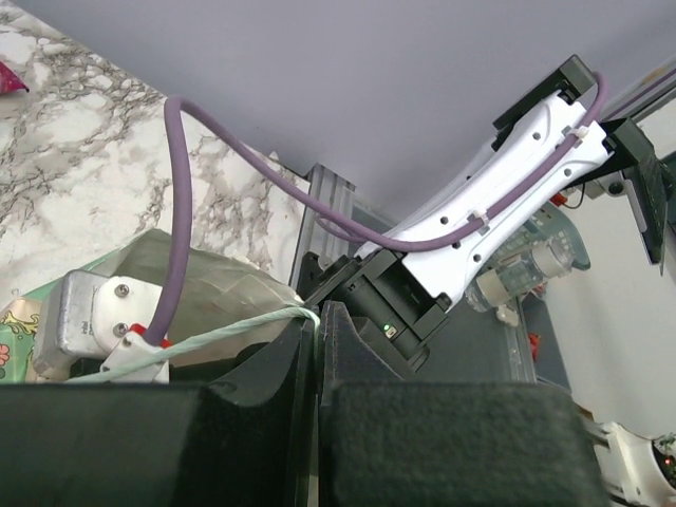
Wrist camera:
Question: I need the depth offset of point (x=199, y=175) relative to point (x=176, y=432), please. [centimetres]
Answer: The gap is 56.0 centimetres.

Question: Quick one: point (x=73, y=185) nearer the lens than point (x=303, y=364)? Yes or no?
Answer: no

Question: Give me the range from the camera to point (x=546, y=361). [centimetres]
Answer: Point (x=546, y=361) sits about 237.1 centimetres away.

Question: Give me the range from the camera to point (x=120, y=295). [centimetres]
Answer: 17.9 centimetres or so.

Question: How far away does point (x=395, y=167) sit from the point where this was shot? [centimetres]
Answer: It's about 75.0 centimetres away.

